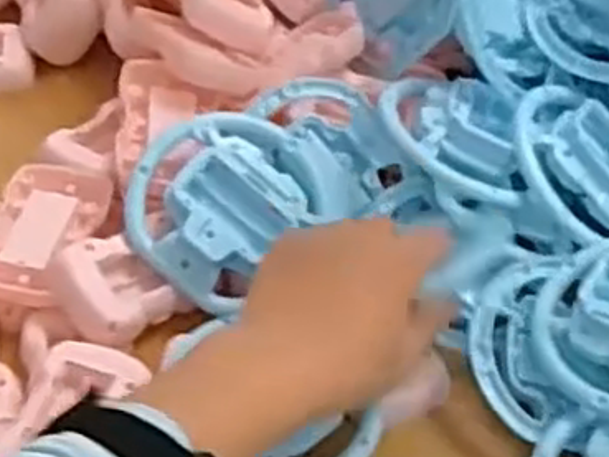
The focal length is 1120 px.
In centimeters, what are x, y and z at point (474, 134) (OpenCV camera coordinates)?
(8.5, -4.7, 57.0)

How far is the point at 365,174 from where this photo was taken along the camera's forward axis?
61.0 cm

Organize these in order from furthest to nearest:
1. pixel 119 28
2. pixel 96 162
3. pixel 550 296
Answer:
1. pixel 119 28
2. pixel 96 162
3. pixel 550 296

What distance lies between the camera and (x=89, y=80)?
0.70 meters

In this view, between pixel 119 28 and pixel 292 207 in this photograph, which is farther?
pixel 119 28

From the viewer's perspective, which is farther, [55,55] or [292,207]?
[55,55]

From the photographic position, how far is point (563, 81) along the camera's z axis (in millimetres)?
624

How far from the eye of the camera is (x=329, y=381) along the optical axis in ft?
1.39

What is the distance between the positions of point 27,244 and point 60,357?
0.251ft

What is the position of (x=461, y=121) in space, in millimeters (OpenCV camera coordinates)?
(79, -53, 573)

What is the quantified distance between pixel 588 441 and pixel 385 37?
0.27 meters

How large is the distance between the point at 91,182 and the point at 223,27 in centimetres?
12.0

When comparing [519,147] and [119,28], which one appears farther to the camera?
[119,28]

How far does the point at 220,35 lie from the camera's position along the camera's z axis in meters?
0.64

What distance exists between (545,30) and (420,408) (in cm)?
22.5

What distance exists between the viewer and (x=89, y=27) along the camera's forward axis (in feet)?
2.27

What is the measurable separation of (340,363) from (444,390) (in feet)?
0.42

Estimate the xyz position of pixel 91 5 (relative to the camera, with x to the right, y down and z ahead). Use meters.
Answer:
(-0.129, -0.134, 0.686)

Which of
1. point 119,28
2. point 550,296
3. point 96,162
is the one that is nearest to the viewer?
point 550,296

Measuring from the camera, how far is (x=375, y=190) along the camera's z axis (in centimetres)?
60.4

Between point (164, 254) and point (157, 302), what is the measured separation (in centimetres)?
2.4

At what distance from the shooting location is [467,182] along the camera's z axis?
56.1 cm

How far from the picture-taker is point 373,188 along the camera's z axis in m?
0.60
